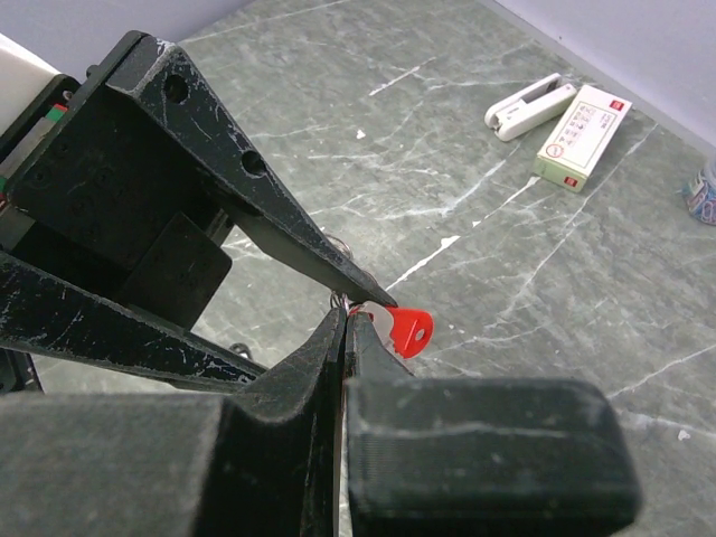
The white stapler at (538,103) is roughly 0.043 m across.
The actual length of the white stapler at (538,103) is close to 0.101 m.
